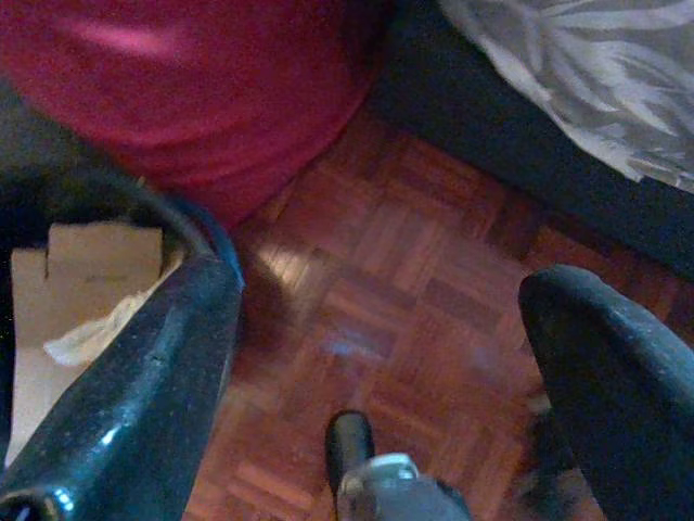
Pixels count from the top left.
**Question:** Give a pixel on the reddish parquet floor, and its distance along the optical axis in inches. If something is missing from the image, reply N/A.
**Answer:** <402, 271>, 26.8 in

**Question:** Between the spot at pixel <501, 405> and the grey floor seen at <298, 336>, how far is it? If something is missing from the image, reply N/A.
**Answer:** N/A

